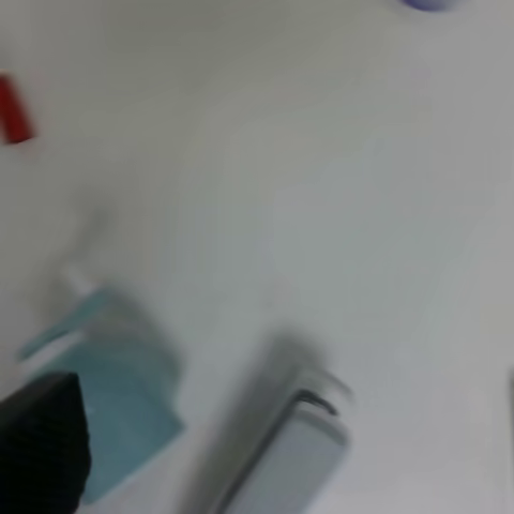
remaining stroke from the jaw tips to the stapler at (290, 462) (centimetres):
17.6
EE vertical move in image to aim at the stapler at (290, 462):
down
the stapler at (290, 462) lateral displacement relative to the gripper (centimetres):
2.5 left
